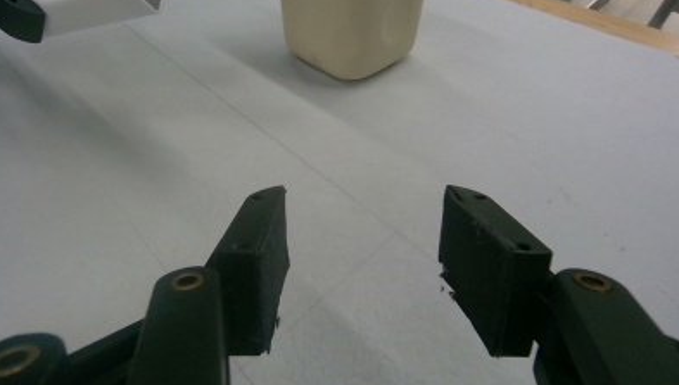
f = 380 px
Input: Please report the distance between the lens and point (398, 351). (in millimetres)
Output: ~147 mm.
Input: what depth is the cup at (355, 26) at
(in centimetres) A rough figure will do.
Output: ~23 cm.
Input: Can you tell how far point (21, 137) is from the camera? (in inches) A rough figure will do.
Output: ~9 in.
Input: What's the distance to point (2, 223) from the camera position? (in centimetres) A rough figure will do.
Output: ~18 cm.
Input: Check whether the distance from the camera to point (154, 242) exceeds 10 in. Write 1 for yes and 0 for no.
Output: 0
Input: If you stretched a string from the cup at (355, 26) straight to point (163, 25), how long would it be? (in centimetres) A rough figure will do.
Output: ~20 cm.
